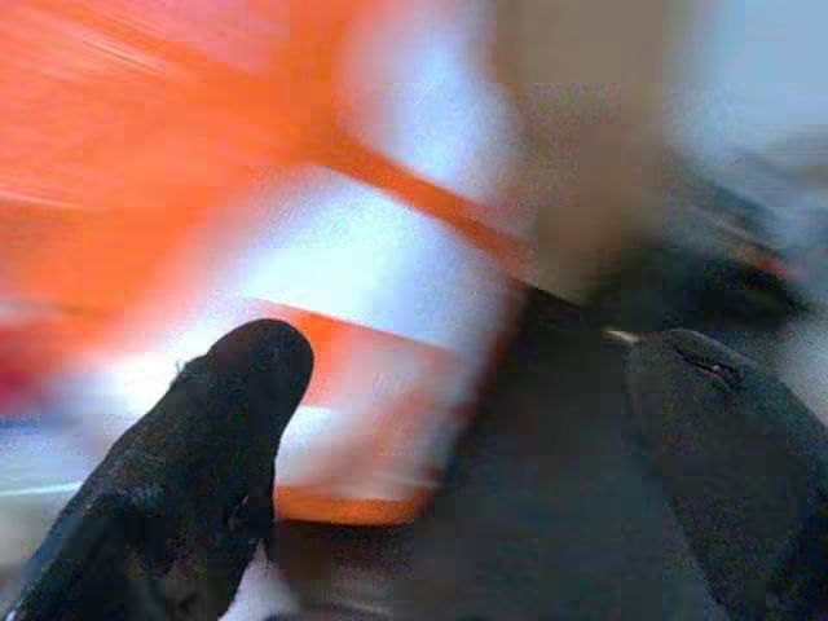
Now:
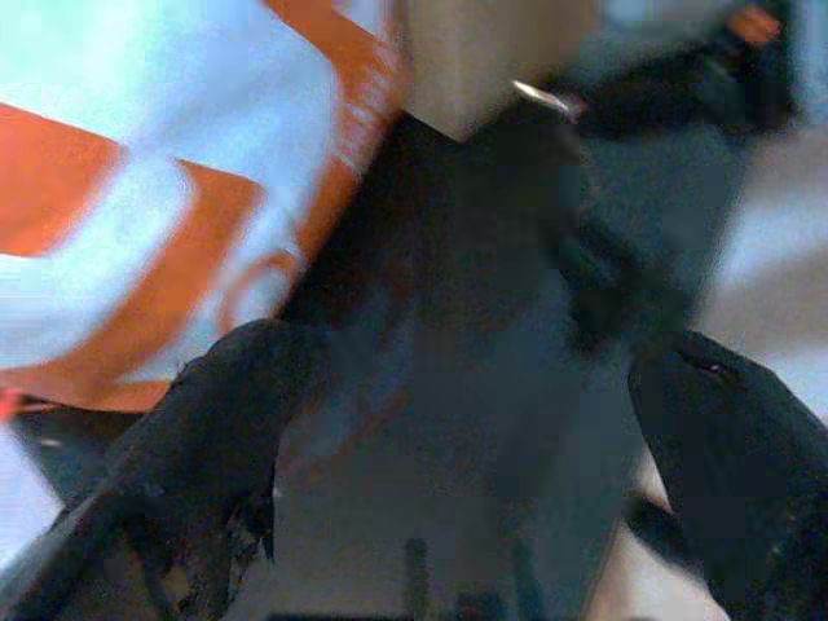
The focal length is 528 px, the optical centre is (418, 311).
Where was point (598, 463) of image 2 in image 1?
hidden
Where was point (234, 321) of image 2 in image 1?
[428, 427]
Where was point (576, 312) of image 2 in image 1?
hidden
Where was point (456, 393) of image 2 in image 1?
[598, 492]
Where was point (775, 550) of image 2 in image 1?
on the gripper
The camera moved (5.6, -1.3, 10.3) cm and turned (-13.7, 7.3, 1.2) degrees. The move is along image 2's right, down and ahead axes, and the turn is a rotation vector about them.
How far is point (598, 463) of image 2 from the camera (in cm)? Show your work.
Same point in image 1: hidden, so can't triangulate
Depth ~ 25.5 cm
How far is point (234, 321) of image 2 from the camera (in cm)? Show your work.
Same point in image 1: (428, 427)
Lens distortion: small
With the camera's turn undone = (428, 427) rotated by (13.7, -7.3, -1.2) degrees = (362, 300)
Parallax in x = 362 - 234 = 128 px
Pixels from centre = 362 - 418 = -56 px
Depth = (focal length * move right - pixels from centre * move ahead) / parallax = (528 * 5.6 - (-56) * 10.3) / 128 = (2956.8 - (-576.8)) / 128 = 3533.6 / 128 = 27.6 cm
